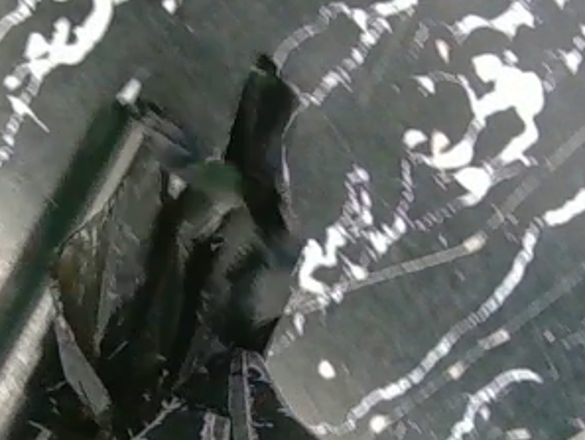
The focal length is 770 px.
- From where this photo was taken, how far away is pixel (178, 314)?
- Somewhere near 0.133 m.
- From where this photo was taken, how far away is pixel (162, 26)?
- Somewhere near 0.213 m.
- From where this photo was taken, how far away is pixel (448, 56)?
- Somewhere near 0.236 m.
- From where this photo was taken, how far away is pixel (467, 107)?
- Somewhere near 0.240 m.
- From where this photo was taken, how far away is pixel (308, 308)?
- Somewhere near 0.237 m.
